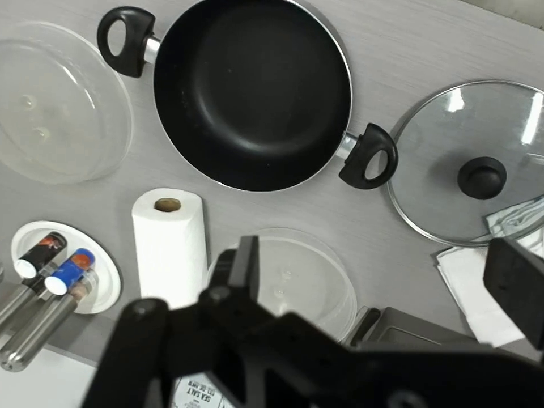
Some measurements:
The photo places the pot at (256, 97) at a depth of 23.4 inches.
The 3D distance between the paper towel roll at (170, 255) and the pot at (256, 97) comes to 11.3 inches.
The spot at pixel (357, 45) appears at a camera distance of 21.2 inches.
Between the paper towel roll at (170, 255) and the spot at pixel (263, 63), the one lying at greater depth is the paper towel roll at (170, 255).
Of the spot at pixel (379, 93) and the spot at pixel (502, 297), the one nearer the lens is the spot at pixel (502, 297).
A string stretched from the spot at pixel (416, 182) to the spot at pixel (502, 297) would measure 19.4 inches.
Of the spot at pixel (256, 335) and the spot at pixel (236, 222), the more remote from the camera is the spot at pixel (236, 222).
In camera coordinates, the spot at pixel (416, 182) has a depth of 24.2 inches.
